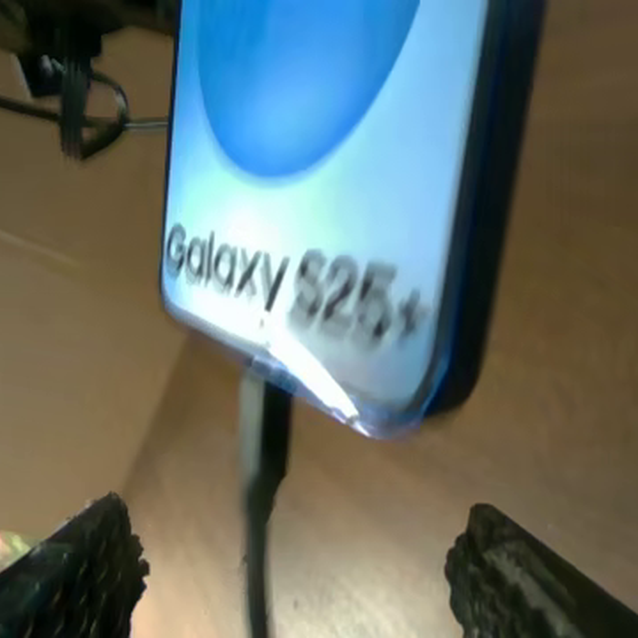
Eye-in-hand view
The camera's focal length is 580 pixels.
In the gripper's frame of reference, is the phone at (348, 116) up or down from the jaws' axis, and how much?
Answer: Up: 64 millimeters.
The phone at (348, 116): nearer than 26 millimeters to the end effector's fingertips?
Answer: No.
